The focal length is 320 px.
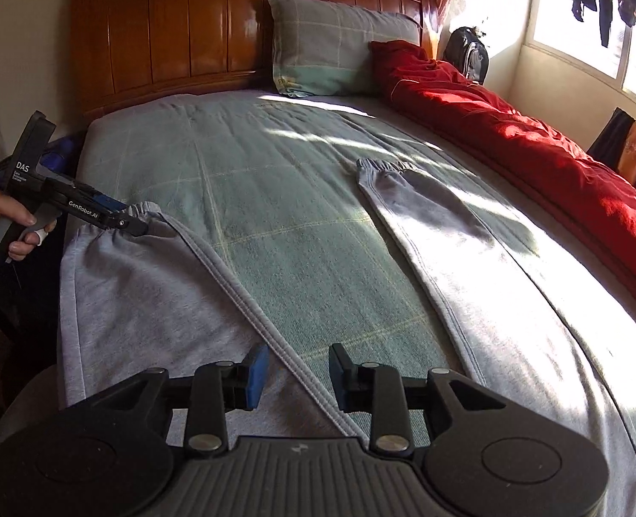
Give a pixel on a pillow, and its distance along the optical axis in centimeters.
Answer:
[336,39], 85.7 centimeters

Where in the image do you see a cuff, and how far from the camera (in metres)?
(378, 167), 0.502 metres

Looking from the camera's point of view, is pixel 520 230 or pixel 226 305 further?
pixel 520 230

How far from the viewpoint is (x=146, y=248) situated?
1.030 ft

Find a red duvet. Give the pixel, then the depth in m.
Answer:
(524, 155), 0.576 m

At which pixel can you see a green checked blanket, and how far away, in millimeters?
(290, 223), 373 millimeters

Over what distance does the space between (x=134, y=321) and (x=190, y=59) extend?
2.936ft

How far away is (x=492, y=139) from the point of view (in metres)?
0.63

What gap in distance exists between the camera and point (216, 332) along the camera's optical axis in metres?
0.25

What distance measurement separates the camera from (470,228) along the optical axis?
42.7 cm

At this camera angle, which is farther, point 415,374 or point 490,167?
point 490,167

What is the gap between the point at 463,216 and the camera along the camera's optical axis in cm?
44.4

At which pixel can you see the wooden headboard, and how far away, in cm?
[174,39], 71.8 cm

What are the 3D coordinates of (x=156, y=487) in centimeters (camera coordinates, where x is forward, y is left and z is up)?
(3.8, 2.7, -3.8)

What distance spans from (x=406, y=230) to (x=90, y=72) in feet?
3.13

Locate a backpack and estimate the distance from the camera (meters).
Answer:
(465, 57), 1.275 meters

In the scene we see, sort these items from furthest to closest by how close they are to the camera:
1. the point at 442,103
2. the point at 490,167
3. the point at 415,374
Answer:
1. the point at 442,103
2. the point at 490,167
3. the point at 415,374

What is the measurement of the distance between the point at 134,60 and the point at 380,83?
0.78 metres

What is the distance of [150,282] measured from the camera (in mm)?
280

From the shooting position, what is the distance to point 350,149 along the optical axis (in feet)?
1.90

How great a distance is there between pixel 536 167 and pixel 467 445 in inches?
28.19

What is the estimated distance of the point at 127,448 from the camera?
0.05 metres

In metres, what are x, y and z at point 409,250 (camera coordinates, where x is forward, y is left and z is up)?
(0.357, -0.106, 0.010)
